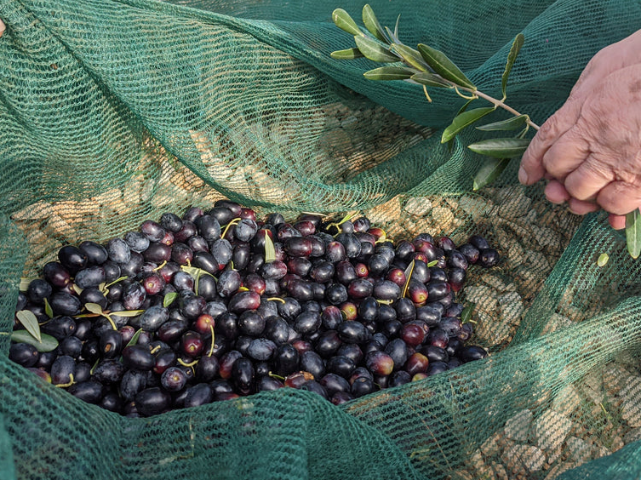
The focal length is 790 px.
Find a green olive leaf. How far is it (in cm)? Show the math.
Location: (512, 60)
Opposite edges: (502, 99), (520, 33)
Size in pixels = √((520 - 502)² + (99 - 33)²) = 68 px
True size ≈ 4.6 cm
Distance from the camera = focal length · true size / size in pixels = 790 · 4.6 / 68 = 53.4 cm
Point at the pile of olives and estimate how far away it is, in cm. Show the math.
Location: (247, 311)
Opposite edges: (16, 325), (498, 259)
Size in pixels = √((498 - 16)² + (325 - 259)²) = 486 px
True size ≈ 35.3 cm
Distance from the camera = focal length · true size / size in pixels = 790 · 35.3 / 486 = 57.4 cm
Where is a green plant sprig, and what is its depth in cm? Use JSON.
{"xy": [456, 80], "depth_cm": 54.7}
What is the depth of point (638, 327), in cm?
52.3
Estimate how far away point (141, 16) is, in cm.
53.2
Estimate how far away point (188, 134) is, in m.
0.56
